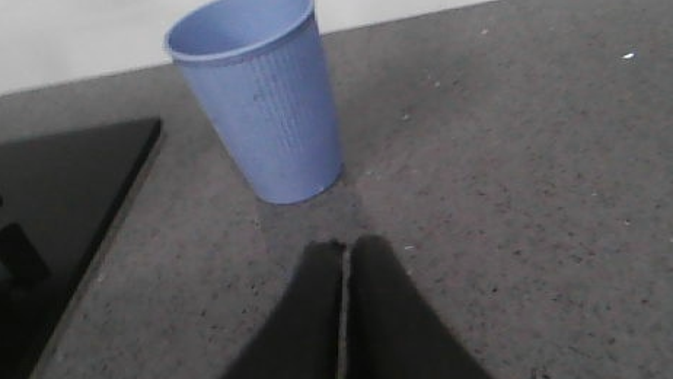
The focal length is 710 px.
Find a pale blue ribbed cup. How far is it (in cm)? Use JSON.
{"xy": [248, 51], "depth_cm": 33.6}
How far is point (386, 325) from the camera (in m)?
0.080
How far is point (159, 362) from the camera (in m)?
0.332
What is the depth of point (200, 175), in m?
0.459
